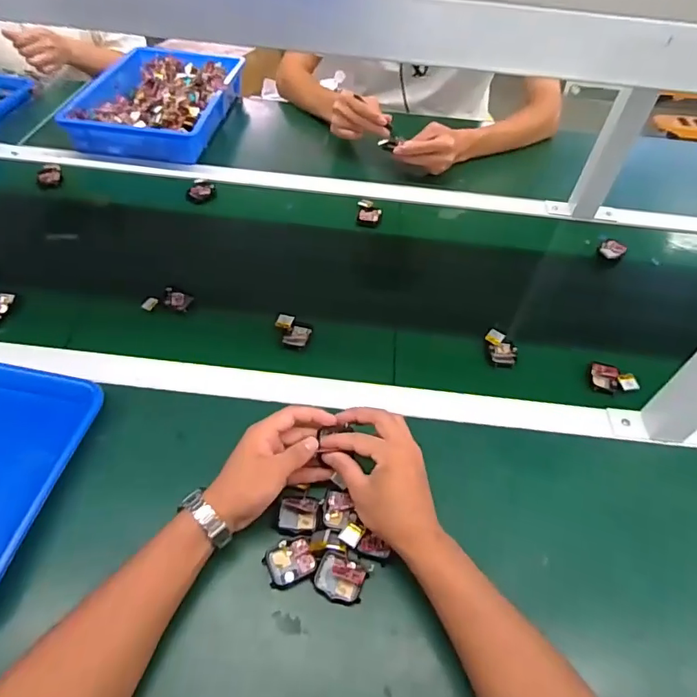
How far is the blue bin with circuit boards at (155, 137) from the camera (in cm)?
94.7
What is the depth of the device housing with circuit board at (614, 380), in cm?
63.1
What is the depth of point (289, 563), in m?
0.465
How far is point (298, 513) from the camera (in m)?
0.487
